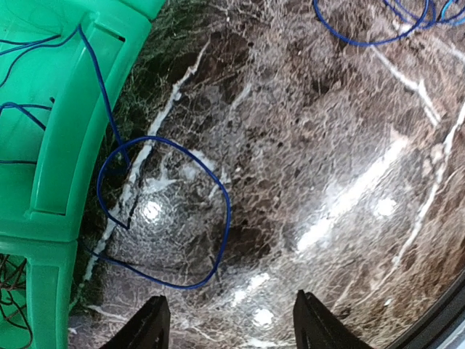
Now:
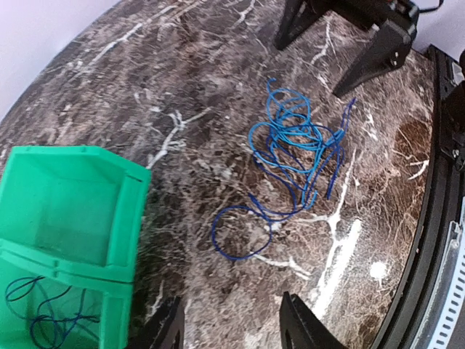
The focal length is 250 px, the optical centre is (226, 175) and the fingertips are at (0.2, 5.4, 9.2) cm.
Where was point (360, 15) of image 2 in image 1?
out of view
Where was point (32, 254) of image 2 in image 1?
out of view
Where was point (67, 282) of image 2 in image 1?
out of view
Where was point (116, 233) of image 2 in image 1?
out of view
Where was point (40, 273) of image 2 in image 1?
out of view
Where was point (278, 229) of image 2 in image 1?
[410, 34]
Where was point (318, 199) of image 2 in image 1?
[458, 31]
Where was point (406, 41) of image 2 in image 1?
out of view
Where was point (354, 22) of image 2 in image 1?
out of view
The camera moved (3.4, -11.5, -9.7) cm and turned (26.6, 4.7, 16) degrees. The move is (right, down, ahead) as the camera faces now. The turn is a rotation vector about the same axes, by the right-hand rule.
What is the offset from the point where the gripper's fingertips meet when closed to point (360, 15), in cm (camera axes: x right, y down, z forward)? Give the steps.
Same point in image 1: out of view, so can't triangulate
Depth ~ 17.5 cm
Right of the camera ~ 12.4 cm
Down from the camera ~ -14.8 cm
From the fingertips = (right, down, depth) - fingertips = (12.4, -14.8, 17.5) - (0.2, 5.4, 9.2) = (12.2, -20.2, 8.3) cm
Is that point where the fingertips would close? no
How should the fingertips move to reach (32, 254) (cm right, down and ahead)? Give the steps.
Same point in image 1: out of view, so can't triangulate
Depth ~ 17.6 cm
Right of the camera ~ -18.2 cm
Down from the camera ~ 7.4 cm
From the fingertips = (right, down, depth) - fingertips = (-18.2, 7.4, 17.6) - (0.2, 5.4, 9.2) = (-18.4, 2.0, 8.4) cm
Is that point where the fingertips would close? no
